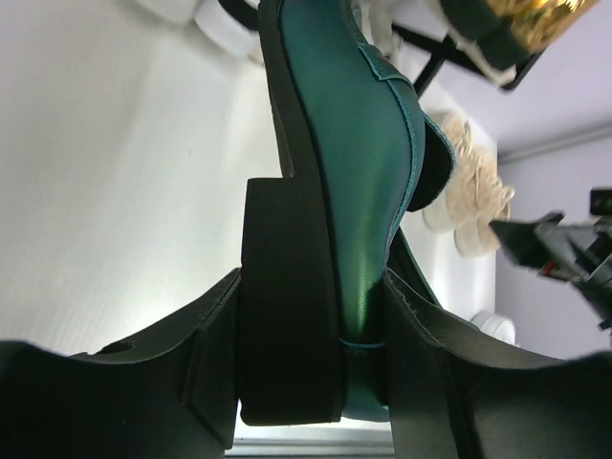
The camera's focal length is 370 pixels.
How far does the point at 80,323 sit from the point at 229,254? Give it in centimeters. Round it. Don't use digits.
sixteen centimetres
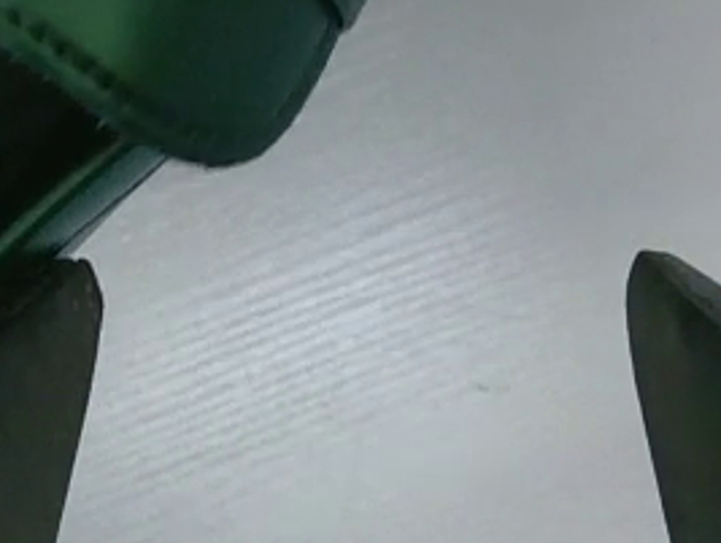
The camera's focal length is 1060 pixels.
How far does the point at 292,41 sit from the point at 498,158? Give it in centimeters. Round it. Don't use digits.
eleven centimetres
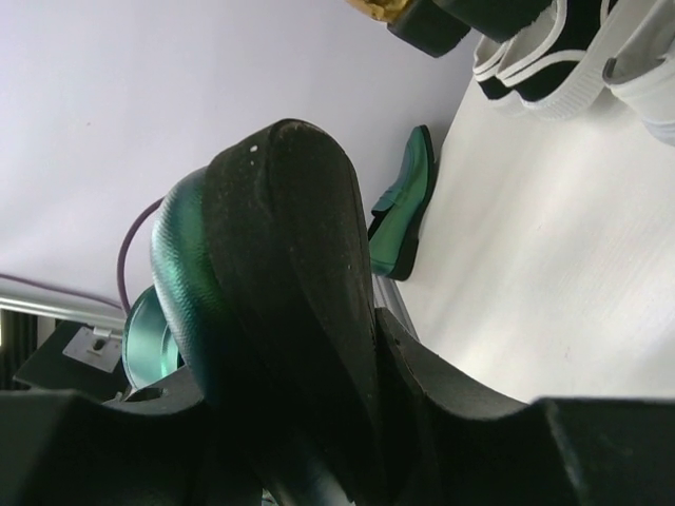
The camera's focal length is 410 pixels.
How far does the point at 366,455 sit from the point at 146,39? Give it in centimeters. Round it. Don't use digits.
eighty-one centimetres
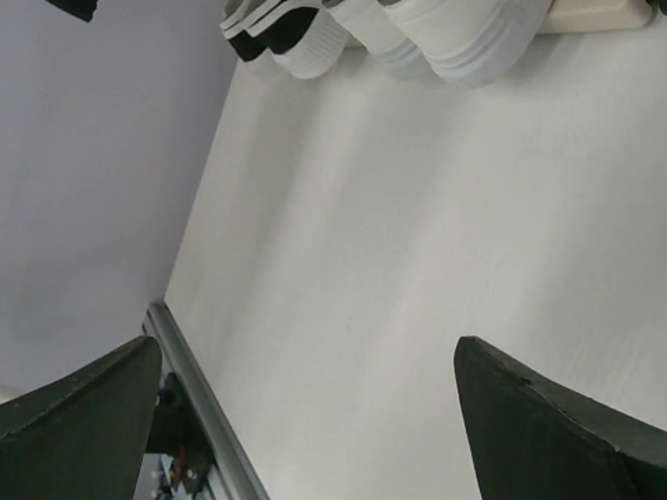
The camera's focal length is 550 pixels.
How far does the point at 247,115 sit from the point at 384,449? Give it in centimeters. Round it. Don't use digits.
fifty-one centimetres
